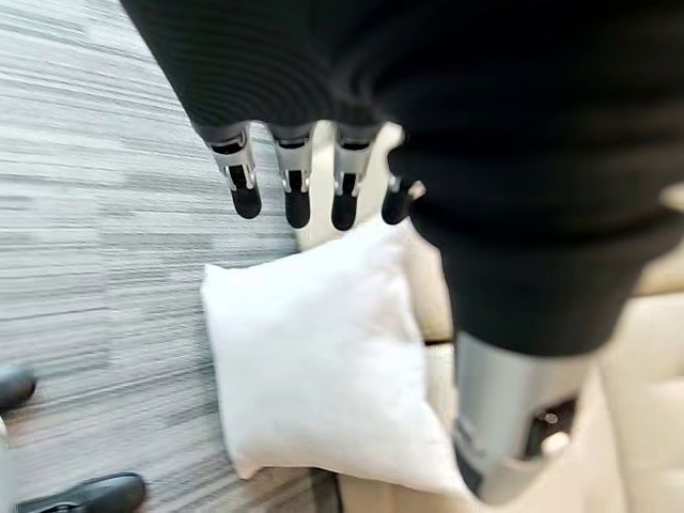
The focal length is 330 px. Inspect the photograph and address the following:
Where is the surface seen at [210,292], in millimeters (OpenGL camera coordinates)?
(-262, -32, -629)

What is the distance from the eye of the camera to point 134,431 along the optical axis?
0.54m

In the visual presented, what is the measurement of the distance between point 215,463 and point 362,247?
0.47 m

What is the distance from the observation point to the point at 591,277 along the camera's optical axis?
52 millimetres

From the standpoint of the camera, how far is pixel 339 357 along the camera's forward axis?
464 mm

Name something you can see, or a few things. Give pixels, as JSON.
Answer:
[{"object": "white cushion", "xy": [315, 363]}]

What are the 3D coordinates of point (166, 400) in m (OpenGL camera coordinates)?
(-0.310, -0.211, -0.567)

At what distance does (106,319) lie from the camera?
1.814ft

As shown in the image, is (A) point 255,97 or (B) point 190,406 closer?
(A) point 255,97

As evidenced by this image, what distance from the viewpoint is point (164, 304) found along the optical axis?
1.948ft

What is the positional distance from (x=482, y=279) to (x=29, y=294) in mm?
680

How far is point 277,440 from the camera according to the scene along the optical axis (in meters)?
0.55

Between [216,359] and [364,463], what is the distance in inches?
12.35

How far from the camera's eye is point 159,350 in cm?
57.6

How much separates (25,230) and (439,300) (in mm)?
647

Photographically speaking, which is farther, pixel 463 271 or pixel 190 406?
pixel 190 406

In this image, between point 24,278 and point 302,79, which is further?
point 24,278

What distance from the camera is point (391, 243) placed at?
0.45m
